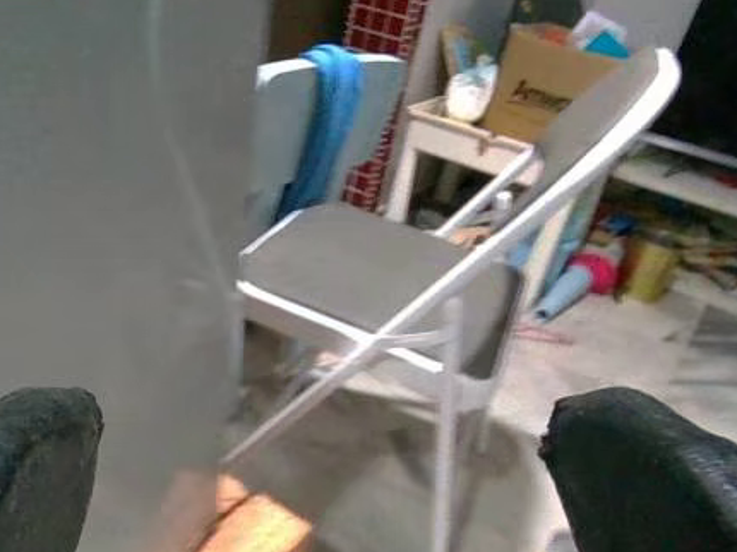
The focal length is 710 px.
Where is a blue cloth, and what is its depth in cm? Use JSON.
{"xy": [336, 66], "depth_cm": 102.5}
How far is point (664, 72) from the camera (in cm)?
70.7
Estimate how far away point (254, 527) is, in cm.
85.8
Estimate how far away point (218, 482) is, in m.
0.80
